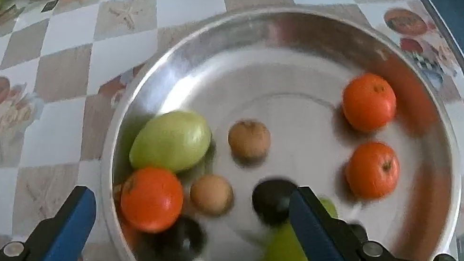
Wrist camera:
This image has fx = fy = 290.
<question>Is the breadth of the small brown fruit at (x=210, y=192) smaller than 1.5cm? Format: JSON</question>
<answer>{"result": false}</answer>
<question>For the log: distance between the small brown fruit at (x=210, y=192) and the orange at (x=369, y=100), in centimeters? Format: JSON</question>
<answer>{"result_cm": 11.7}</answer>
